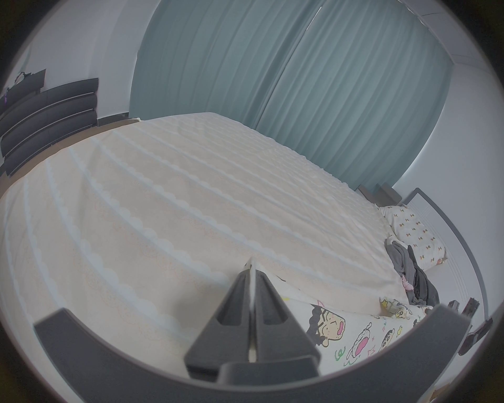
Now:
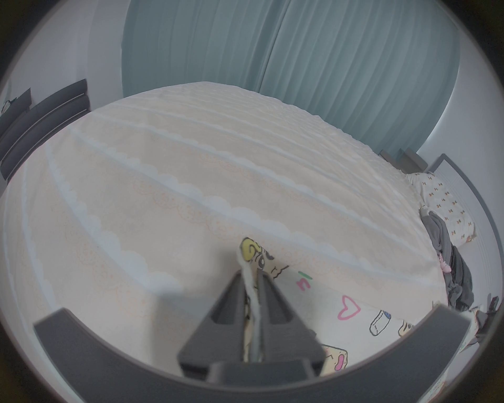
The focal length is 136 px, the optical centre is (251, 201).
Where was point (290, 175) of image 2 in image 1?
[278, 219]
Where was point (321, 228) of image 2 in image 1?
[293, 253]
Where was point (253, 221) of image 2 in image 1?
[258, 247]
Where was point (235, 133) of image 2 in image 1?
[244, 184]
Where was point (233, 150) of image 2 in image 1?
[244, 201]
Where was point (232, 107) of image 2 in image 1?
[238, 154]
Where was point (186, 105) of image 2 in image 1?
[204, 148]
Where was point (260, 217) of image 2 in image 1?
[261, 245]
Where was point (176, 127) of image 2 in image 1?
[203, 175]
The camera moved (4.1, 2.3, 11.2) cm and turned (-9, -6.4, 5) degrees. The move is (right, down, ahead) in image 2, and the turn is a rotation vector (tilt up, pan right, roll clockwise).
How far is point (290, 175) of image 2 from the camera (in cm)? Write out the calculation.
In image 1: (278, 219)
Lens distortion: small
Without the rotation = (278, 219) rotated by (9, 6.4, -5) degrees = (295, 195)
Disparity in y = 195 − 175 = 20 px
Pixels from centre = 195 − 201 = -6 px
Depth = (focal length × move down − pixels from centre × move ahead) ÷ disparity = (136 × 2.3 − (-6) × 11.2) ÷ 20 = (312.8 − (-67.2)) ÷ 20 = 380 ÷ 20 = 19.0 cm
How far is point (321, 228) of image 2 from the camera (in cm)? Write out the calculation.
In image 1: (293, 253)
Lens distortion: too large to triangulate
Depth by eye ≈ 13.3 cm
